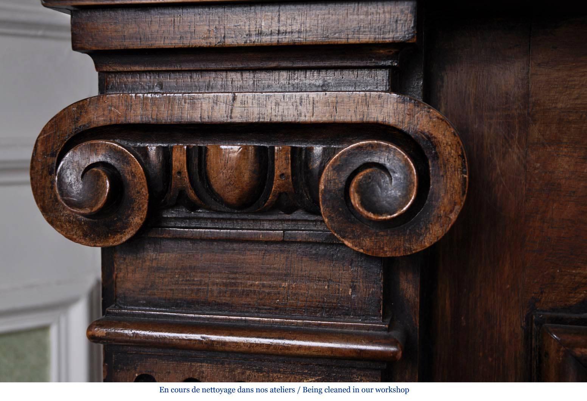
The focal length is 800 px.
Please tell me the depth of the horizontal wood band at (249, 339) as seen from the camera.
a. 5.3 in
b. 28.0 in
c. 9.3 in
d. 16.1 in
d
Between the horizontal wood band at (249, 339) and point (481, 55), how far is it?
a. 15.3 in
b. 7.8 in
b
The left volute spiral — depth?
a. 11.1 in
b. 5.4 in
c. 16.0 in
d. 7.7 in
c
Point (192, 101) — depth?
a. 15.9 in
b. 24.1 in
a
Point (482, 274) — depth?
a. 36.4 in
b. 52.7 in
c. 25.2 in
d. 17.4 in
d
